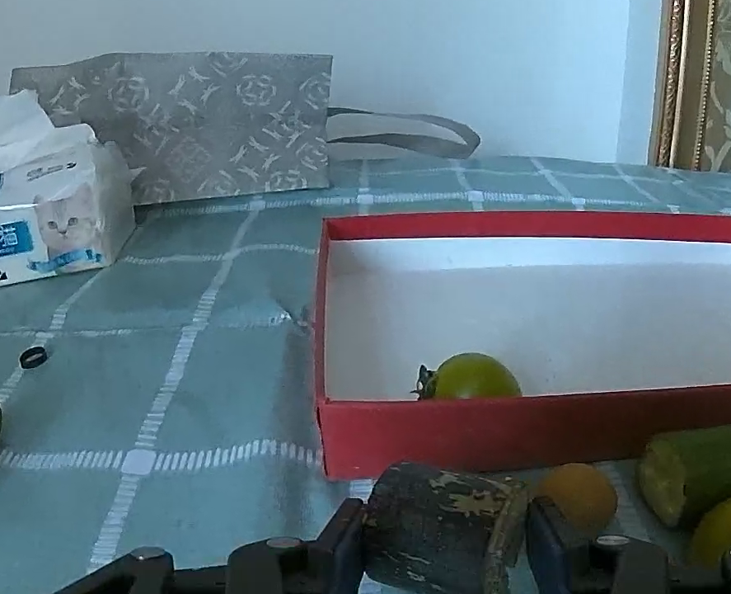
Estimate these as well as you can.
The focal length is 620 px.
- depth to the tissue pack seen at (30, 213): 376 millimetres
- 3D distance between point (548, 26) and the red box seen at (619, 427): 722 millimetres
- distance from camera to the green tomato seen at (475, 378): 211 millimetres
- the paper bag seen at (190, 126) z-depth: 504 millimetres
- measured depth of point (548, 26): 769 millimetres
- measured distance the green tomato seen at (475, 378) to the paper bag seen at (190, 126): 391 millimetres
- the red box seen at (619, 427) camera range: 205 millimetres
